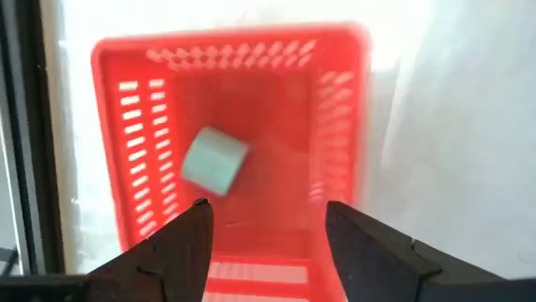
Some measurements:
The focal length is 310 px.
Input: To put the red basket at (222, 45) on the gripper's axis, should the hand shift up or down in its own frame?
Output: up
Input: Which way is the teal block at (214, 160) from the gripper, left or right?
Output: left
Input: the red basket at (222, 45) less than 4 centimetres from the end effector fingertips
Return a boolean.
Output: false
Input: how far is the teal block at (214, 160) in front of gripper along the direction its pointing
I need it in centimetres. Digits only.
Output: 6.8
